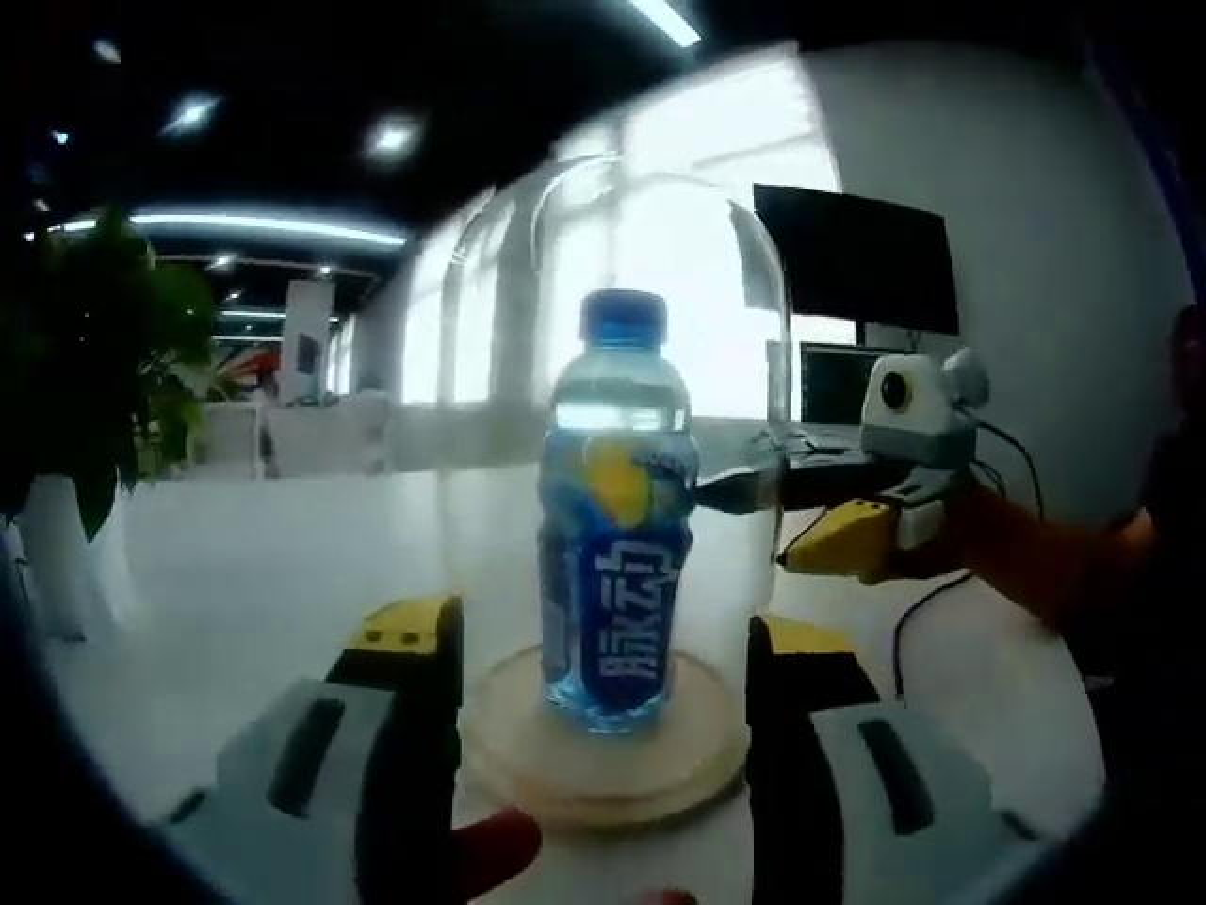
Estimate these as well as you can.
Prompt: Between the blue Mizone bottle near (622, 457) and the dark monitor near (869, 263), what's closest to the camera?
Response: The blue Mizone bottle.

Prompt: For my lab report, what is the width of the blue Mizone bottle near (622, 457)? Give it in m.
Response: 0.057 meters.

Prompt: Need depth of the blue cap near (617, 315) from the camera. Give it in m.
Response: 0.154 meters.

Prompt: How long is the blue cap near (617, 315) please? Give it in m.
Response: 0.034 meters.

